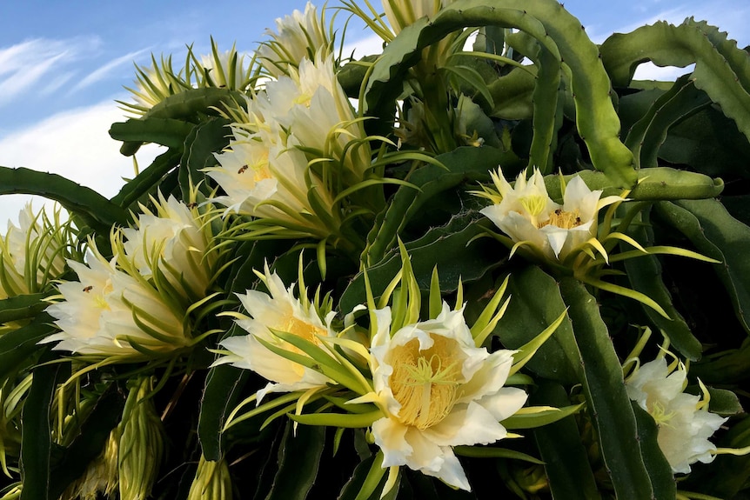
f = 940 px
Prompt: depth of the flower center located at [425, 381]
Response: 4 ft

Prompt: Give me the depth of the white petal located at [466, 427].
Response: 4 ft

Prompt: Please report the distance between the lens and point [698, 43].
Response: 6 ft

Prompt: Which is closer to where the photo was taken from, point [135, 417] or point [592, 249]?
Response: point [592, 249]

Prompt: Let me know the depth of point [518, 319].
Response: 5 ft

